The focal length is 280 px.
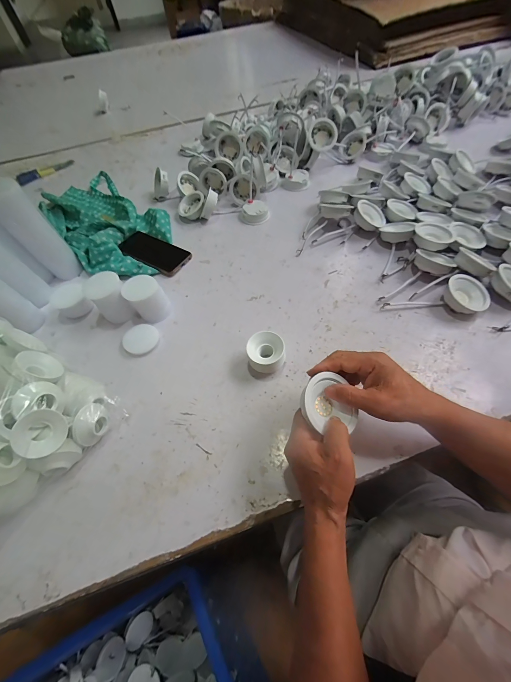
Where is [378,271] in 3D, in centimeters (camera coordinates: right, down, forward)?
(23.9, -13.5, 54.5)

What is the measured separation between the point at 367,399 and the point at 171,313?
0.376 m

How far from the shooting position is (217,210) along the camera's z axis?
697mm

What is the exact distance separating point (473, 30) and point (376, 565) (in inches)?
75.95

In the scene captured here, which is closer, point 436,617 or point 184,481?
point 436,617

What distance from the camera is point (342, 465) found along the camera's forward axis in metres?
0.268

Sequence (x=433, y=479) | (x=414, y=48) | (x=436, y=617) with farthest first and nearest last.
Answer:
1. (x=414, y=48)
2. (x=433, y=479)
3. (x=436, y=617)

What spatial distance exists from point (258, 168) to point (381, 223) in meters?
0.303

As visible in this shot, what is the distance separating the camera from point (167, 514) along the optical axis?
0.357 metres

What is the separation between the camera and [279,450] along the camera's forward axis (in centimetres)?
38.8

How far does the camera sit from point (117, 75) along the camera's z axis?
4.245 ft

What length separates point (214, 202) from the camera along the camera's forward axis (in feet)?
2.152

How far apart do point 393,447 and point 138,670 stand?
2.429 feet

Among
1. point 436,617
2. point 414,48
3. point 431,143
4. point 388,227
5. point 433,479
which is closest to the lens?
point 436,617

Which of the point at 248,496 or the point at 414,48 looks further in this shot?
the point at 414,48

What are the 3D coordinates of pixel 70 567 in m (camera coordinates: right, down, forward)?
(-0.220, 0.269, 0.336)

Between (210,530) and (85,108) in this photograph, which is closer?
(210,530)

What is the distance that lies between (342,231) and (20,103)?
5.341 feet

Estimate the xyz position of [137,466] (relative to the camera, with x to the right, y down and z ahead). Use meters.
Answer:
(-0.163, 0.173, 0.389)

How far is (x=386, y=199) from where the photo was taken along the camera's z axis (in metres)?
0.624

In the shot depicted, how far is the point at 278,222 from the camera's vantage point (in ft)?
2.156

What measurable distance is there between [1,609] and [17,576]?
28 millimetres

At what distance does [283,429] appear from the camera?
0.402 meters
